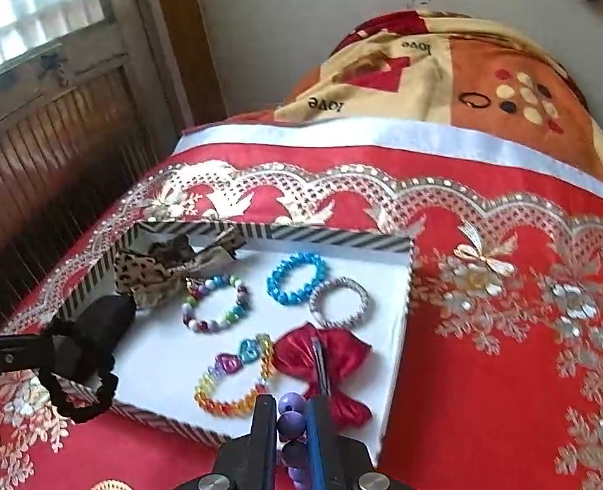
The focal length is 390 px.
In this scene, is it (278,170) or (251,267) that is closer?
(251,267)

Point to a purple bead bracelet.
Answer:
(292, 419)

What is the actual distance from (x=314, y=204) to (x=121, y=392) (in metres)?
0.302

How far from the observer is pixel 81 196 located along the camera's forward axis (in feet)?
2.153

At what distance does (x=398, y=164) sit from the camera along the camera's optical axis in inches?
18.40

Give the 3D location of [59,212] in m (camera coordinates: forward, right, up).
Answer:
(0.613, -0.437, 0.075)

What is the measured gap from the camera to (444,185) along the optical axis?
0.443m

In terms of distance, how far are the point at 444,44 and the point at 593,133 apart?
30.4 cm

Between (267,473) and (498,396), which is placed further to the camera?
(498,396)

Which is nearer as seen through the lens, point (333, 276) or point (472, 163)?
point (333, 276)

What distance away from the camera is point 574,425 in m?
0.224

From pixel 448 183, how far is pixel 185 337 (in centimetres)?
34.2

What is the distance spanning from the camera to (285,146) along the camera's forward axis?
54.6 cm

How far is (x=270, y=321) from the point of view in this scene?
1.145 feet

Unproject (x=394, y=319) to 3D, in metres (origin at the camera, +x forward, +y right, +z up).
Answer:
(0.332, 0.082, -0.064)

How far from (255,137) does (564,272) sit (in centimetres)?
44.9

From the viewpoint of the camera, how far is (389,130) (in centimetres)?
49.6

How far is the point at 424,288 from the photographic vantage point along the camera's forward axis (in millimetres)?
361
